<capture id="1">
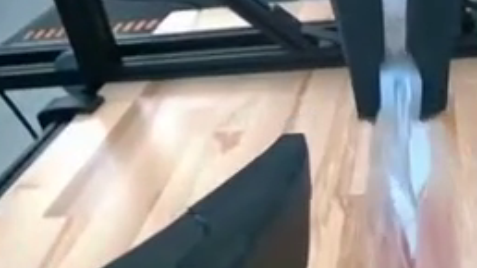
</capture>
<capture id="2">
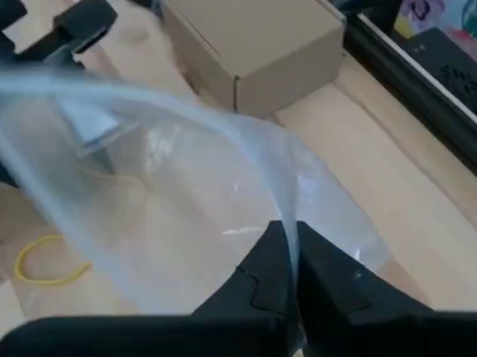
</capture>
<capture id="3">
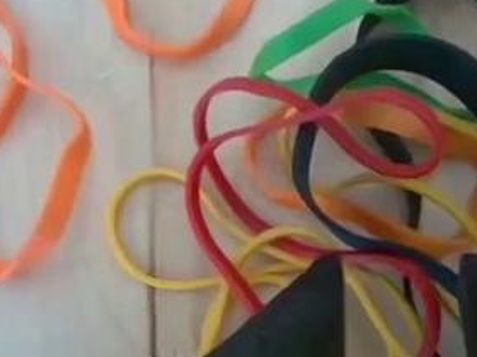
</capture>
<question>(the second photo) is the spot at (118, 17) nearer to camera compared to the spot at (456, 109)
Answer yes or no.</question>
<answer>no</answer>
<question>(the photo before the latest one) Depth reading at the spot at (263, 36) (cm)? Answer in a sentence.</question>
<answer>Measured from the camera, the spot at (263, 36) is 27.1 cm away.</answer>
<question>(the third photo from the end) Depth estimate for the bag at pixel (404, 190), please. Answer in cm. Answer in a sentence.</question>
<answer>The bag at pixel (404, 190) sits 11.3 cm from the camera.</answer>
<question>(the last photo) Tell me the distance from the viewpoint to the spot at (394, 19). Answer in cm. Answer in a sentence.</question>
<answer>Judging by eye, the spot at (394, 19) is 14.3 cm from the camera.</answer>
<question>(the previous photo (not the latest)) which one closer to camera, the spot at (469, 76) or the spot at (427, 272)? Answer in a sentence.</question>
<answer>Of the spot at (469, 76) and the spot at (427, 272), the shallower in depth is the spot at (427, 272).</answer>
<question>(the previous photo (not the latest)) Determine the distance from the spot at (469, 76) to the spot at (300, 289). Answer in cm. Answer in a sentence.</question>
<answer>The estimated distance from the spot at (300, 289) to the spot at (469, 76) is 52.1 cm.</answer>
